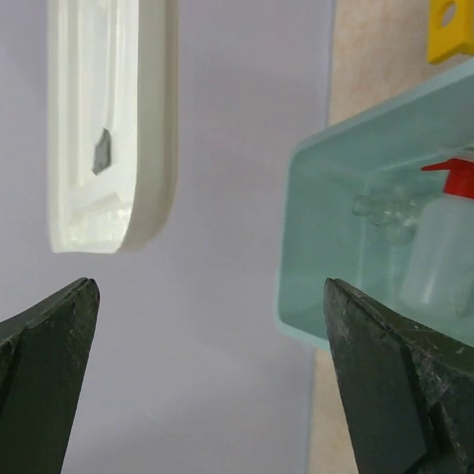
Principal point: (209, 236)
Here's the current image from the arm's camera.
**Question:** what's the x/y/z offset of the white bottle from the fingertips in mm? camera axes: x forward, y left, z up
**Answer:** [251, -231, 29]

